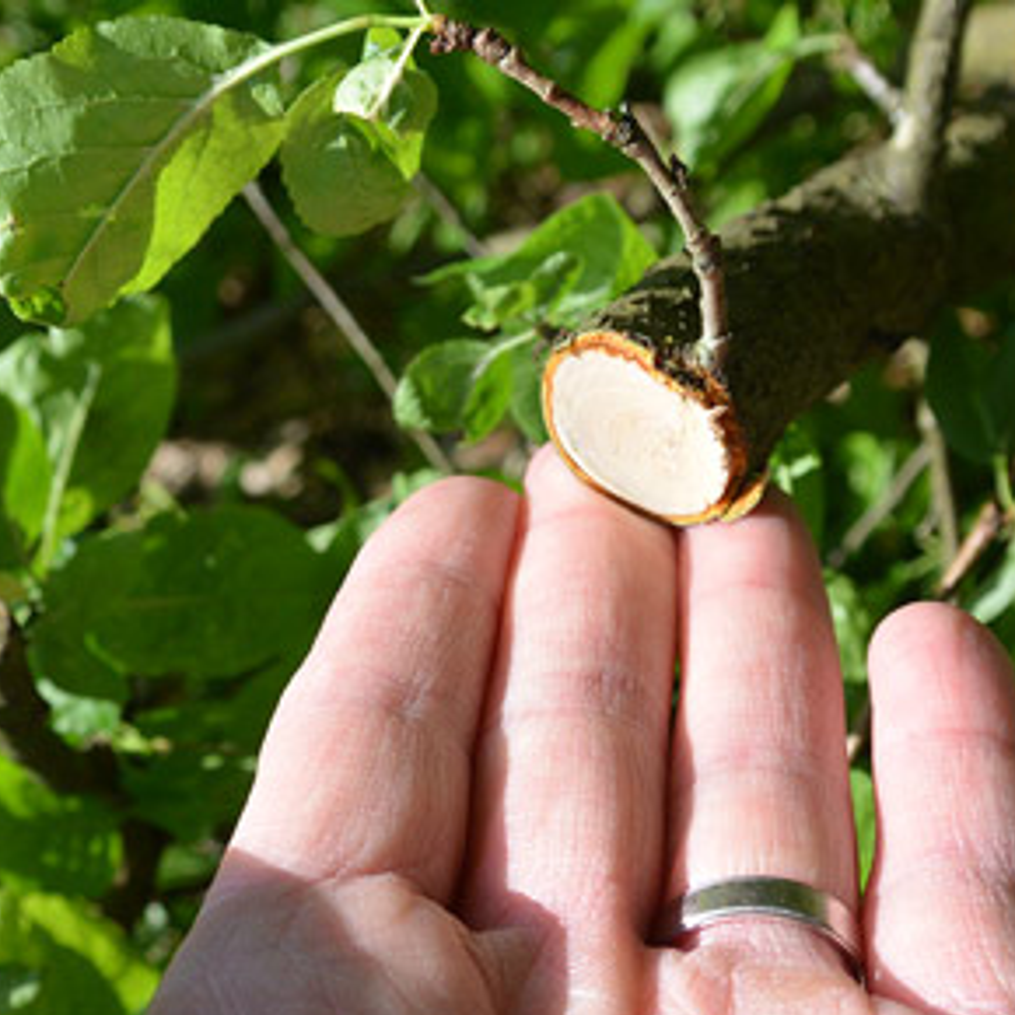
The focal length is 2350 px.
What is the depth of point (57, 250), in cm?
24.9
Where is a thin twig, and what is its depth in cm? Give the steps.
Pixel: (635, 152)
Edge pixels: (442, 15), (726, 386)
Size in the image = sqrt((726 - 442)^2 + (386 - 15)^2) = 467 px
Real size: about 4.9 cm
Depth = focal length * real size / size in the image = 2350 * 4.9 / 467 = 24.7 cm
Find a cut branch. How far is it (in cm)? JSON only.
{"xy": [789, 316], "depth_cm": 29.6}
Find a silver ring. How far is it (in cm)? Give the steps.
Pixel: (768, 904)
Edge pixels: (677, 901), (855, 922)
Size in the image = sqrt((855 - 677)^2 + (922 - 901)^2) = 179 px
Real size: about 2.2 cm
Depth = focal length * real size / size in the image = 2350 * 2.2 / 179 = 28.9 cm
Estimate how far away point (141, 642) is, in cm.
31.0
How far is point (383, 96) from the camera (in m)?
0.245
